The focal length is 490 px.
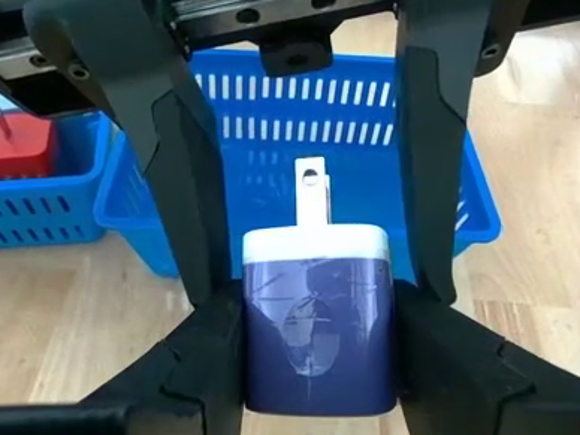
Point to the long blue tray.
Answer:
(331, 178)

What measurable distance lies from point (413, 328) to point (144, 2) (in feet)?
0.292

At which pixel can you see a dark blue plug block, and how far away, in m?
(319, 335), 0.087 m

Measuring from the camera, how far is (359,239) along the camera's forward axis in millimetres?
90

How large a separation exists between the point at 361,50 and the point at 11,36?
255 mm

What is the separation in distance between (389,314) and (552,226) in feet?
0.674

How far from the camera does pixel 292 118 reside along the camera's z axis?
0.266 meters

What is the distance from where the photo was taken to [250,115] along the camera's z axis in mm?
264

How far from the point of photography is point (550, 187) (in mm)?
275

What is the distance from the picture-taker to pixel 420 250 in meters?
0.097

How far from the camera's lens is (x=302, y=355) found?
0.086m

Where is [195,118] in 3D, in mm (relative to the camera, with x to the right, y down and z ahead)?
(-24, -24, 119)

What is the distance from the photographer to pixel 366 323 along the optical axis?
0.087 m

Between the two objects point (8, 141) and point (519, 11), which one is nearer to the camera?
point (519, 11)

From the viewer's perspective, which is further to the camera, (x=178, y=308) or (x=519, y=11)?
(x=178, y=308)

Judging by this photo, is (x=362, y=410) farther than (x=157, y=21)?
No

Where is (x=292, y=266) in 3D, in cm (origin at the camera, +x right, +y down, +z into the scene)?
(0.0, 0.9, 9.0)

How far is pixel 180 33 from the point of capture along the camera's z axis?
126 mm

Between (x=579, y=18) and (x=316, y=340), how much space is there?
122 millimetres
